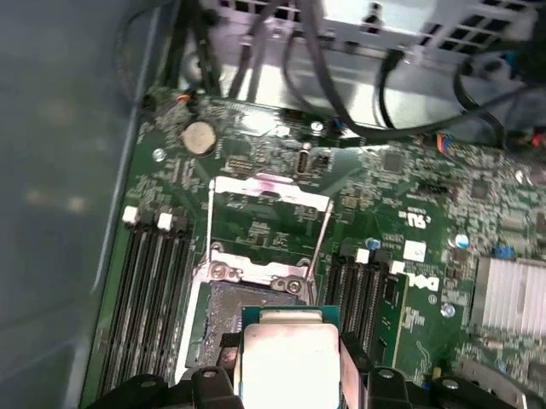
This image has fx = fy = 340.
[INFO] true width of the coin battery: 20 millimetres.
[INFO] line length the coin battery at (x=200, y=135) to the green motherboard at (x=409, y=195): 136 millimetres.
